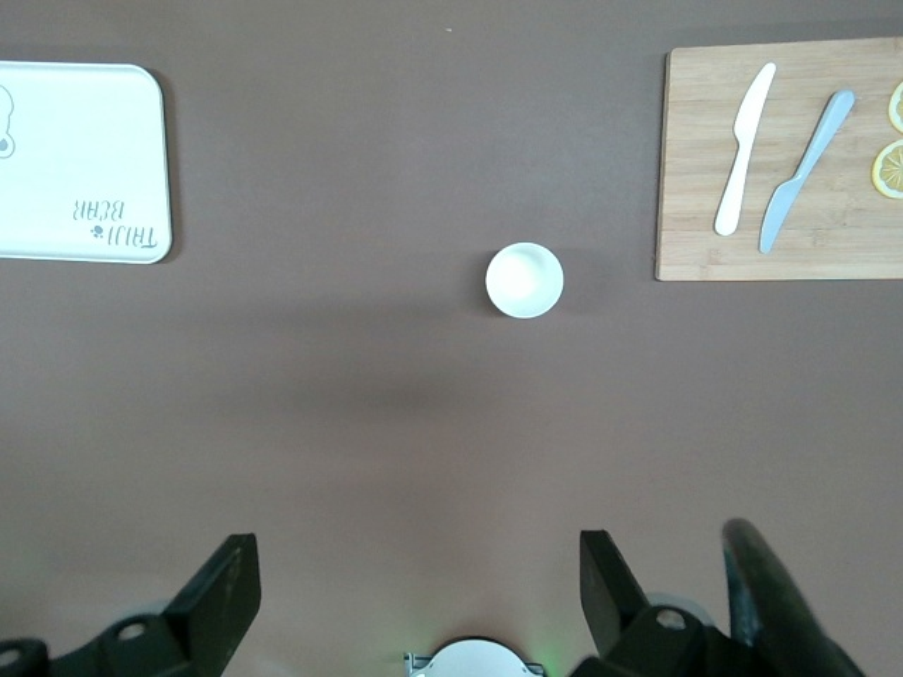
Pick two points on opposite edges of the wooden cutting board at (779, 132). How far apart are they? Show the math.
Actual size ≈ 23.8 cm
Edge pixels: (779, 44), (779, 278)
Apparent size = 278 - 44 = 234 px
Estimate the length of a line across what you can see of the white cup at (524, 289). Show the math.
Actual size ≈ 7.6 cm
Edge pixels: (524, 243), (524, 318)
Apparent size = 318 - 243 = 75 px
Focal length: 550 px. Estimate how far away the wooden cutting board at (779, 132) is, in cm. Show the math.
Depth = focal length * actual size / apparent size = 550 * 23.8 / 234 = 55.9 cm
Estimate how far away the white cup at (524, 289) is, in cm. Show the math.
Depth = focal length * actual size / apparent size = 550 * 7.6 / 75 = 55.7 cm
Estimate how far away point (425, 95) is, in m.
0.595
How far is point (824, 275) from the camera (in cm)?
59.0
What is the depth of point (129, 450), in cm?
71.4
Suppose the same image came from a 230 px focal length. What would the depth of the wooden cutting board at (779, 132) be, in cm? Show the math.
Depth = focal length * actual size / apparent size = 230 * 23.8 / 234 = 23.4 cm
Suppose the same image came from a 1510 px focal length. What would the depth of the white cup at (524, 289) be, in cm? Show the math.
Depth = focal length * actual size / apparent size = 1510 * 7.6 / 75 = 153.0 cm
